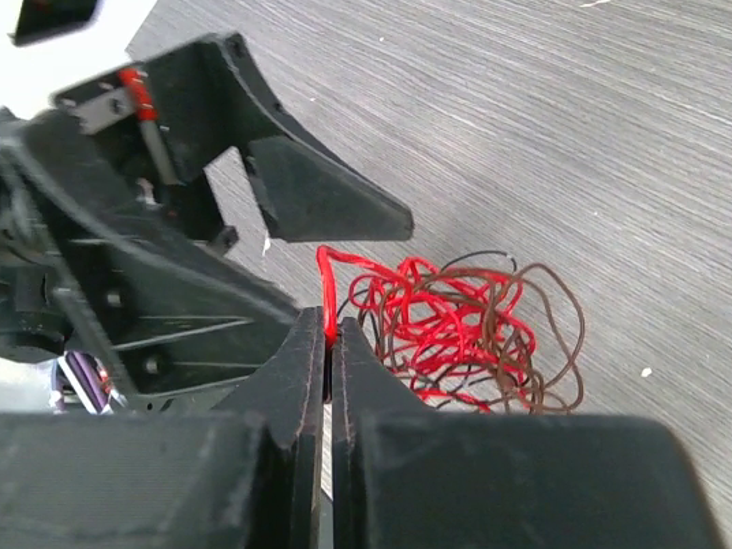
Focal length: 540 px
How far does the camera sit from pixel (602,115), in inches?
About 13.2 in.
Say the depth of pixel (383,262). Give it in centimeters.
About 38.0 cm.
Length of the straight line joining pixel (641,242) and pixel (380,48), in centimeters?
About 24.1 cm.
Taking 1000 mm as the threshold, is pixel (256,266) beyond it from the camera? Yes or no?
No.
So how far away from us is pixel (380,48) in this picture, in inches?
About 16.4 in.
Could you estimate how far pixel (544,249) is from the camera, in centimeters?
About 33.5 cm.
